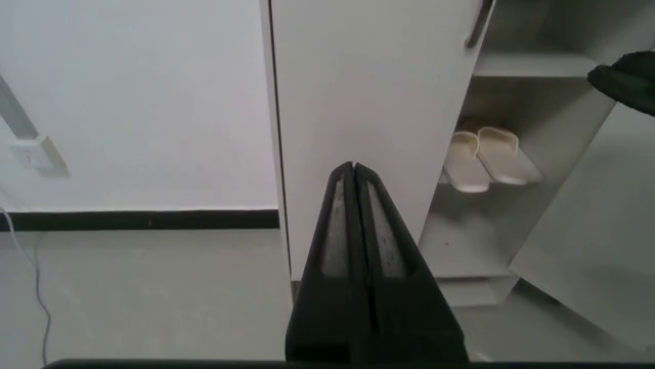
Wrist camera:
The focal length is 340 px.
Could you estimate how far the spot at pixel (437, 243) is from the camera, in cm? 83.1 cm from the camera.
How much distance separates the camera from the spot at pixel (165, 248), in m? The spot at pixel (165, 248) sits about 0.963 m away.
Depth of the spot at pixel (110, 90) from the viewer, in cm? Maybe 73.4 cm.
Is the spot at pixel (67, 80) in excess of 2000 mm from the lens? No.
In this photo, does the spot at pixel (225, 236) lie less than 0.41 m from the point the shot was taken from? No.
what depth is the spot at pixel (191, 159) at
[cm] 85.7 cm, roughly.
